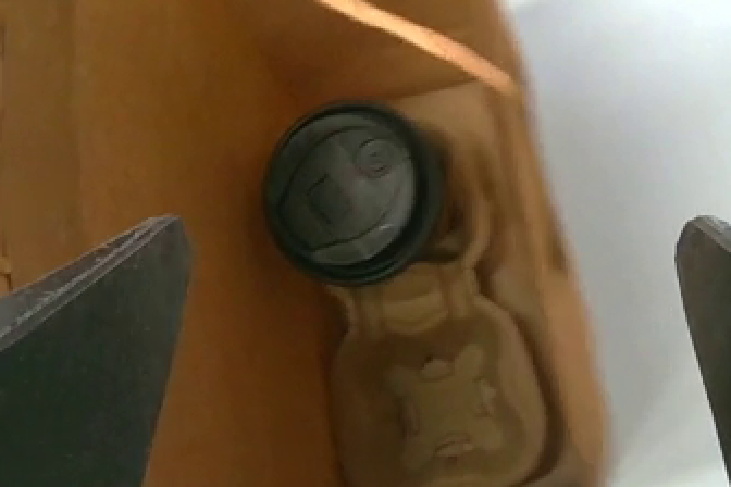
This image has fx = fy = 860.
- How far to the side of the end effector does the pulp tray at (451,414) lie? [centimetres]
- Looks like 1.3 cm right.
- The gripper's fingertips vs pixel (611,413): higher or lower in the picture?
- In the picture, the gripper's fingertips appear higher than pixel (611,413).
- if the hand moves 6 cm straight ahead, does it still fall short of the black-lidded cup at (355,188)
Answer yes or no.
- Yes.
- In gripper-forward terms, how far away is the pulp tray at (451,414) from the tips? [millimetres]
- Estimated 83 mm.
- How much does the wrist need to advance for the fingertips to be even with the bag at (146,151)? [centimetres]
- 10.9 cm.
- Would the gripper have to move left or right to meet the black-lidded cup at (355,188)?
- For the black-lidded cup at (355,188), it's left.
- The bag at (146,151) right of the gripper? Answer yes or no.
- No.
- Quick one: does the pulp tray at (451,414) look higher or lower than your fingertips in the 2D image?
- In the 2D image, the pulp tray at (451,414) appears lower than the fingertips.
